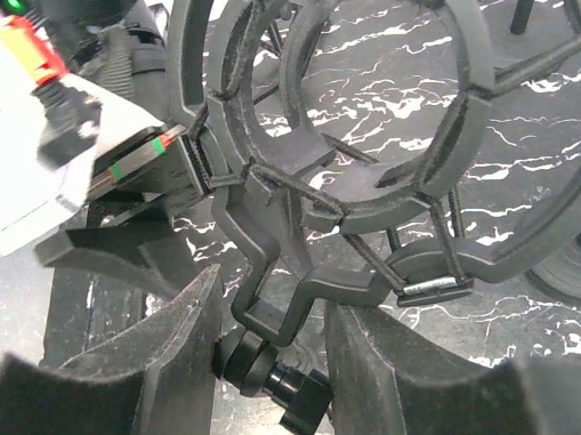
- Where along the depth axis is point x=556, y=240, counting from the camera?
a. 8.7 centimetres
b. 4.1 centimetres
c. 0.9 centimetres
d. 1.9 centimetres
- a. 8.7 centimetres
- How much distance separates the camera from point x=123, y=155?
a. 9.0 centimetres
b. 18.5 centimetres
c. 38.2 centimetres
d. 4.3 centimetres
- b. 18.5 centimetres
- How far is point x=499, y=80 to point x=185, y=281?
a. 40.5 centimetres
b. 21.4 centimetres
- b. 21.4 centimetres
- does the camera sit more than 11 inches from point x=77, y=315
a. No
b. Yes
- b. Yes
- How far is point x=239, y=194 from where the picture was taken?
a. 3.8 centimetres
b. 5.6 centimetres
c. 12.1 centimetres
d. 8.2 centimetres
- c. 12.1 centimetres
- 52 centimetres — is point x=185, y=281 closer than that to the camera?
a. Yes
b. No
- a. Yes
